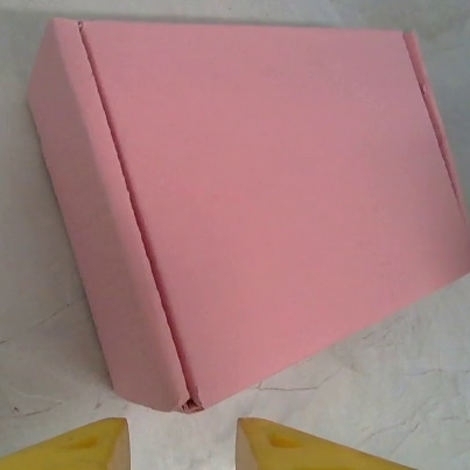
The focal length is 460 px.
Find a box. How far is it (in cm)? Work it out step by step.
Position in the image: (267, 188)
Opposite edges: (207, 25), (308, 356)
Span in pixels = √((308 − 207)² + (356 − 25)²) = 346 px
Real span ≈ 9.9 cm
Distance = focal length × real span ÷ span in pixels = 460 × 9.9 ÷ 346 = 13.2 cm
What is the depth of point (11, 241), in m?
0.139
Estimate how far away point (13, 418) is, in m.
0.131
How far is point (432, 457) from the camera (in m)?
0.217
